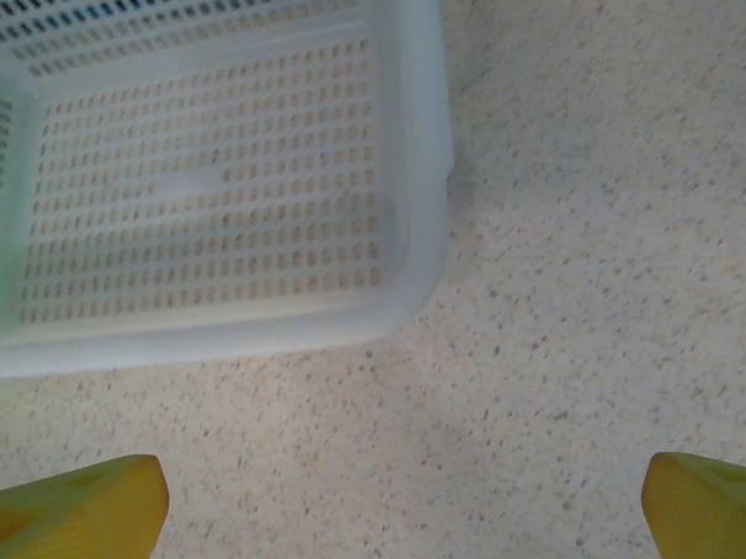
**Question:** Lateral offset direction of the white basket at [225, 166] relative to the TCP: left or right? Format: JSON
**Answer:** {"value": "left"}

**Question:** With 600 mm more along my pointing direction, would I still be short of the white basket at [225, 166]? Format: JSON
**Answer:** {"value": false}

